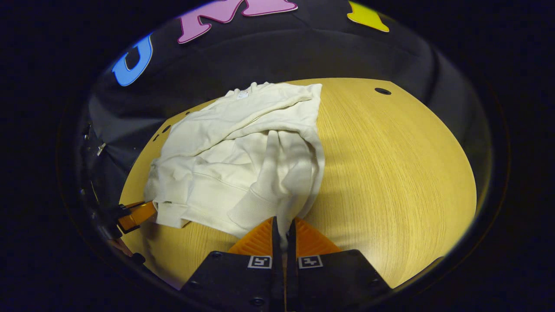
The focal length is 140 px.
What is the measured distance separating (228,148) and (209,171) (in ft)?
0.228

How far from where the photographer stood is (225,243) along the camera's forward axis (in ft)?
0.442

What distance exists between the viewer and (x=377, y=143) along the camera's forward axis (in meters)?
0.181

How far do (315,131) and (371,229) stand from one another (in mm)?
185

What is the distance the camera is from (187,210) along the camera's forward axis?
154 mm

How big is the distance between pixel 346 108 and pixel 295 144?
0.563 feet

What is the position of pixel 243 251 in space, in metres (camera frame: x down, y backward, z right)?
(0.075, -0.077, -0.025)

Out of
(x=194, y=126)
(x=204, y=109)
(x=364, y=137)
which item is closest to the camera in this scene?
(x=364, y=137)

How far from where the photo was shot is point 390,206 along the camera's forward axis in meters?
0.117

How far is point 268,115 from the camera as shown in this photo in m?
0.274

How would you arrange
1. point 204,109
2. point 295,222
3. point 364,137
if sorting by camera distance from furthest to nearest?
point 204,109
point 364,137
point 295,222

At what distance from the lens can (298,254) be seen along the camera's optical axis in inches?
2.92

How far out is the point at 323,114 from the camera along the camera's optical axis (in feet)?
0.853

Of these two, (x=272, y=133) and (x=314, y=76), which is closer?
(x=272, y=133)

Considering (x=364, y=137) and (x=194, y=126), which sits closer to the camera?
(x=364, y=137)

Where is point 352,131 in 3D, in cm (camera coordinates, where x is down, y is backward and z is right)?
(-5.6, -21.1, 12.7)

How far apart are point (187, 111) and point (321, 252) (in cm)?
71.6

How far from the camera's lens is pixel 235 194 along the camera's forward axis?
165mm

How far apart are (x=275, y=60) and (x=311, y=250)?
1.691 feet

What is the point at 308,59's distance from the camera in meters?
0.336

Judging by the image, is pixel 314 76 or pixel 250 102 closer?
pixel 250 102

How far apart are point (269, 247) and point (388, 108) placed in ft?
1.228

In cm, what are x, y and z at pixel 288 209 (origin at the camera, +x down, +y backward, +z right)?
(5.9, -13.6, 1.1)
